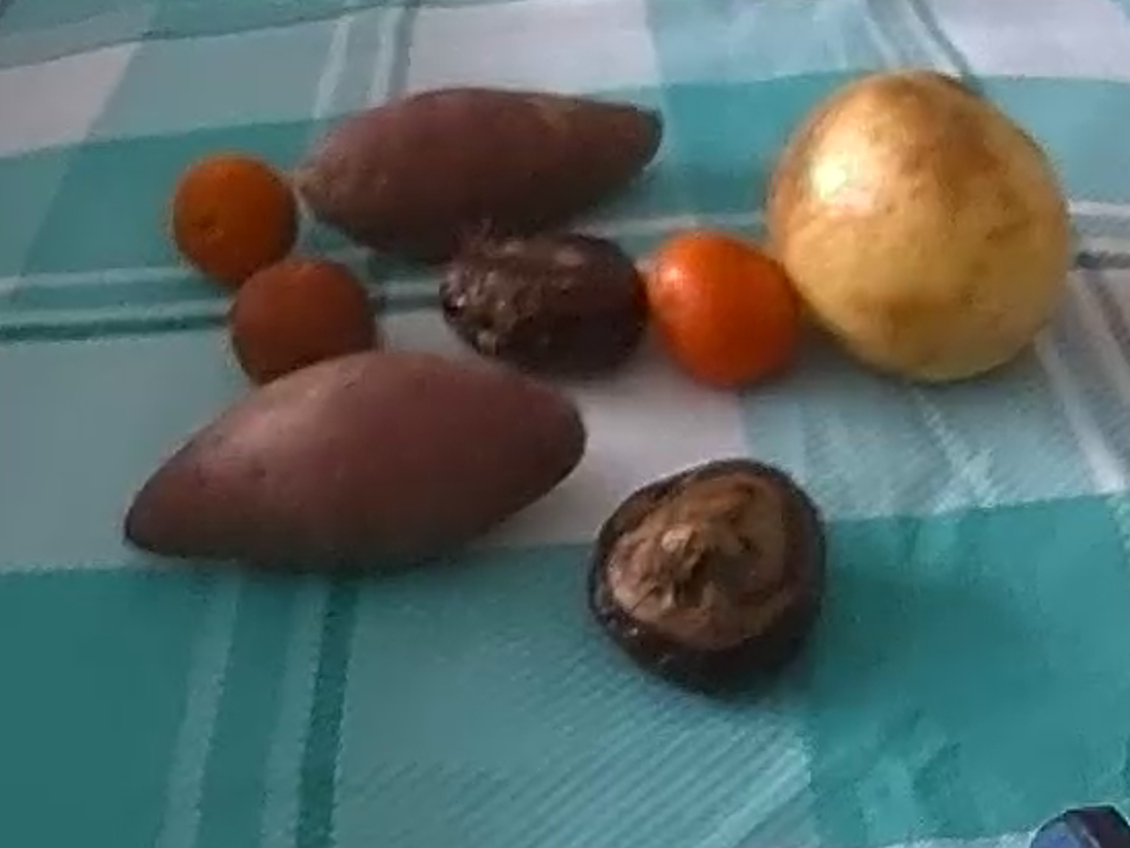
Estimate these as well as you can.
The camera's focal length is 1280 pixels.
Query: Going by the image alone, is the sweet potato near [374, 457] on the right or the left of the dark wrinkled fruit near [557, 308]?
Result: left
Query: Is the gripper opening of 65 mm too narrow to fit around the sweet potato?
Result: no
Query: Where is the dark wrinkled fruit near [557, 308] vertically in the frame compared to the sweet potato, up or down?
Result: up
